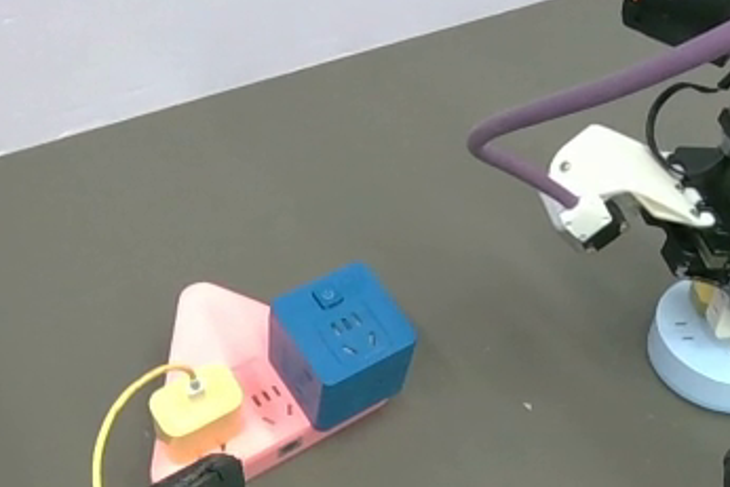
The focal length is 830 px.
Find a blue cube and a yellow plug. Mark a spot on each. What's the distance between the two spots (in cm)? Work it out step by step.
Blue cube: at (340, 338), depth ≈ 42.7 cm
Yellow plug: at (195, 412), depth ≈ 40.6 cm
Gap across the image ≈ 7.8 cm
Depth gap = 42.7 - 40.6 = 2.1 cm
Straight-line distance = sqrt(gap across the image^2 + depth gap^2) = sqrt(7.8^2 + 2.1^2) = 8.1 cm
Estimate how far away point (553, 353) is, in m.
0.551
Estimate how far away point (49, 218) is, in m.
0.588
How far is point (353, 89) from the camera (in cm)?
72.1
